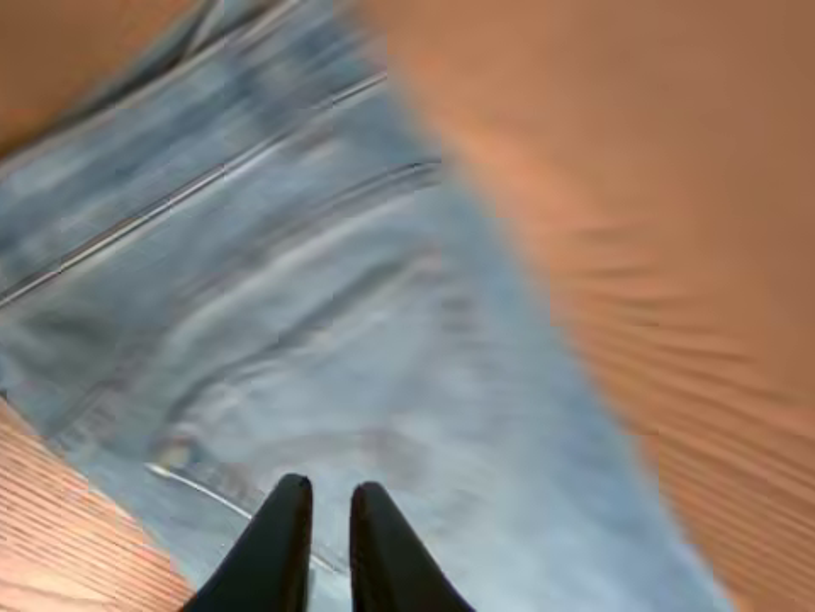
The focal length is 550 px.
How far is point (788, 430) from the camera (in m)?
0.346
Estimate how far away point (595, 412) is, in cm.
30.4
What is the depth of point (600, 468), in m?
0.311
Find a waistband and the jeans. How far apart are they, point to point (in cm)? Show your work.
Waistband: pixel (2, 230), depth: about 21.4 cm
Jeans: pixel (221, 281), depth: about 23.9 cm
Offset in the image plane: about 8.3 cm
Depth offset = 23.9 - 21.4 = 2.5 cm
Straight-line distance = sqrt(offset in the image plane^2 + depth offset^2) = sqrt(8.3^2 + 2.5^2) = 8.7 cm
